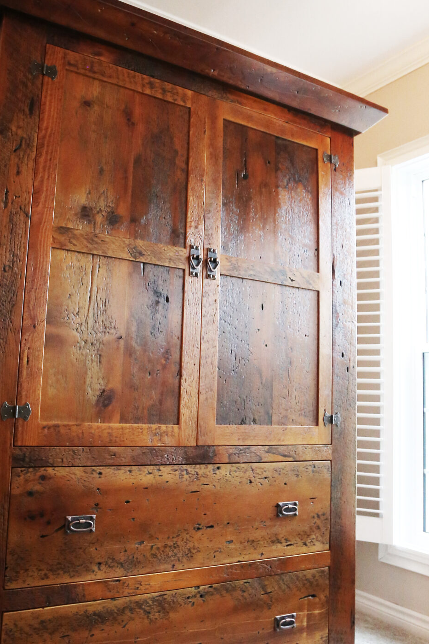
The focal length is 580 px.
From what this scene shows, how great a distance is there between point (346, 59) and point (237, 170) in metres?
1.55

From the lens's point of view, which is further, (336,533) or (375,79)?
(375,79)

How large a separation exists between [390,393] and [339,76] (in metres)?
1.79

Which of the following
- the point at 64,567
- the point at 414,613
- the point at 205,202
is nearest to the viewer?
the point at 64,567

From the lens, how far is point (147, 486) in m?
1.74

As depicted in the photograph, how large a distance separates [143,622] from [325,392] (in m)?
1.00

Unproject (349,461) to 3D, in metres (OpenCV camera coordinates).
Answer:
(0.49, 0.52, 2.25)

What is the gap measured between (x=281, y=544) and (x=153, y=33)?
1.73 m

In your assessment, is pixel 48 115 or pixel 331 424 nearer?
pixel 48 115

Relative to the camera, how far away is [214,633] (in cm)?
185

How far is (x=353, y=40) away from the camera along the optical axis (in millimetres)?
2986

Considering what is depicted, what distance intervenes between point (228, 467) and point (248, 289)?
60 cm

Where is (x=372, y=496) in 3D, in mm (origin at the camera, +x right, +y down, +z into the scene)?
(745, 831, 2910)

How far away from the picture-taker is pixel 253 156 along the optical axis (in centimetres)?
209

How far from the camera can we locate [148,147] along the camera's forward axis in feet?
6.04

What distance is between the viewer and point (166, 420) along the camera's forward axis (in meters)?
1.80

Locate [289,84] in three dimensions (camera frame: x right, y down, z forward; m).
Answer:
(0.27, -0.86, 2.11)

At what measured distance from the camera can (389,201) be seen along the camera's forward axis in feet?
10.1

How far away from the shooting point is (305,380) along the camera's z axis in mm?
2149

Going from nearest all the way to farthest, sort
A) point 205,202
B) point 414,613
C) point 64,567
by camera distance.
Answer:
1. point 64,567
2. point 205,202
3. point 414,613

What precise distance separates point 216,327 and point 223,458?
0.43m

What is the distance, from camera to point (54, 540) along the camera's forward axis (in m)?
1.57

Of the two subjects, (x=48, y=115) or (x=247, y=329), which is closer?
(x=48, y=115)
